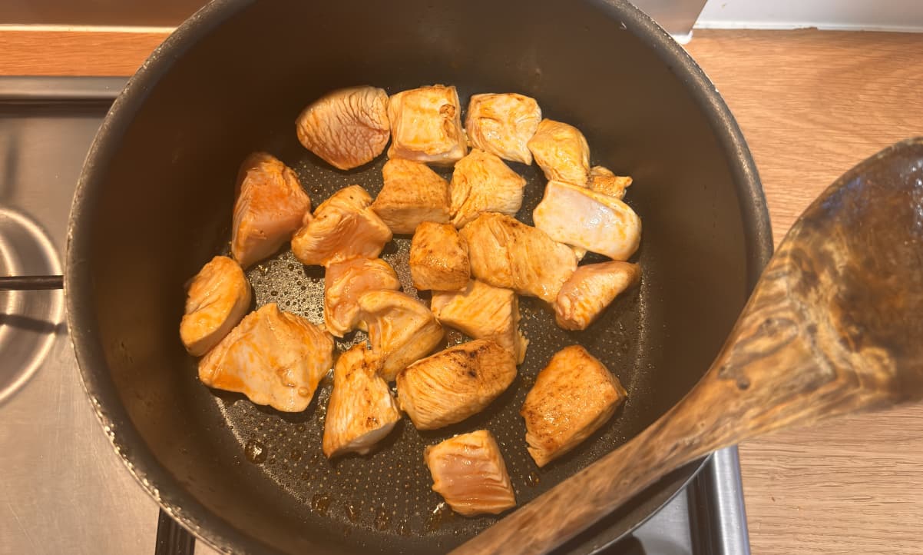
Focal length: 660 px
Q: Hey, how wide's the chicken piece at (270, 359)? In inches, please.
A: The chicken piece at (270, 359) is roughly 1.5in across.
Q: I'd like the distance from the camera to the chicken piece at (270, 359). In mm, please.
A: The chicken piece at (270, 359) lies at roughly 235mm from the camera.
